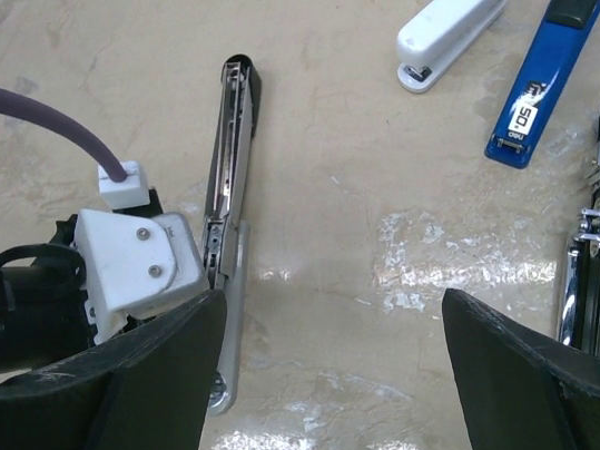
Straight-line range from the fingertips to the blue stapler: 265 mm.
